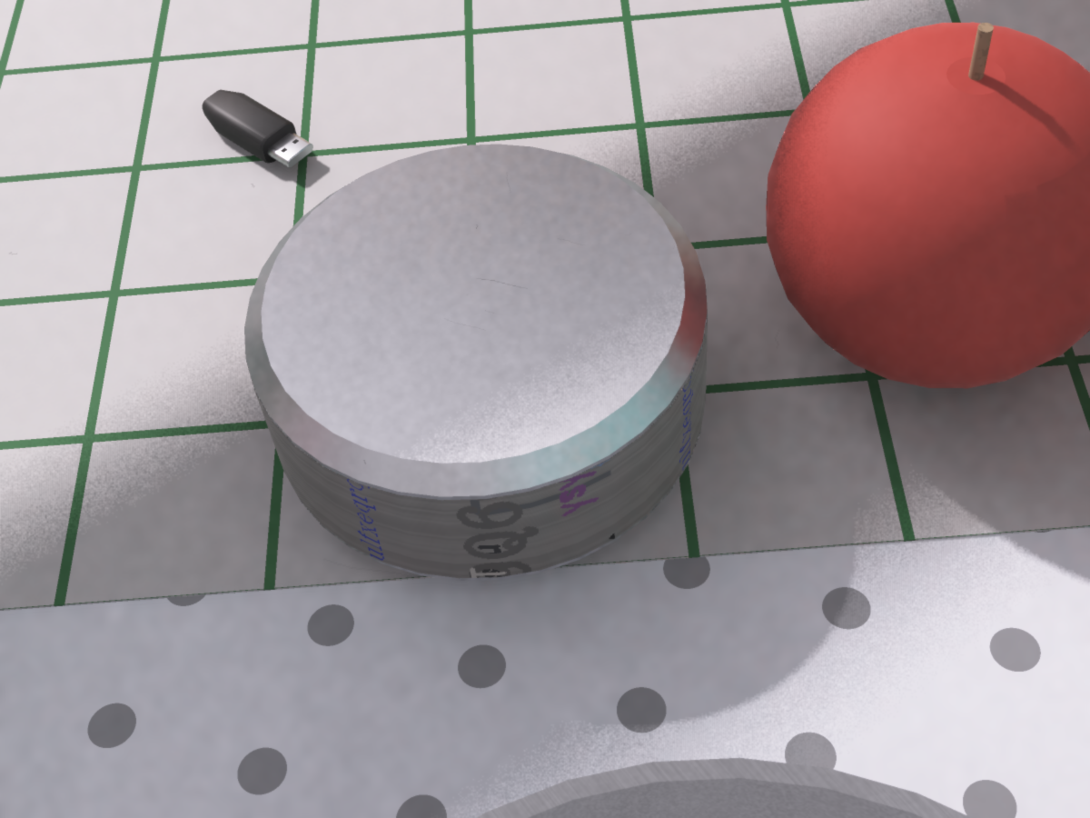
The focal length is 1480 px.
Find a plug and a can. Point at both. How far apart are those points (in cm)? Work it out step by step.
Plug: pixel (255, 127), depth ≈ 34.1 cm
Can: pixel (481, 360), depth ≈ 25.9 cm
Offset in the image plane ≈ 7.9 cm
Depth offset = 34.1 − 25.9 = 8.2 cm
Straight-line distance = √(offset in the image plane² + depth offset²) = √(7.9² + 8.2²) = 11.4 cm
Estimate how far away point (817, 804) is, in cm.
20.6
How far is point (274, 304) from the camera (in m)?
0.270
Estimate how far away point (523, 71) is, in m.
0.358
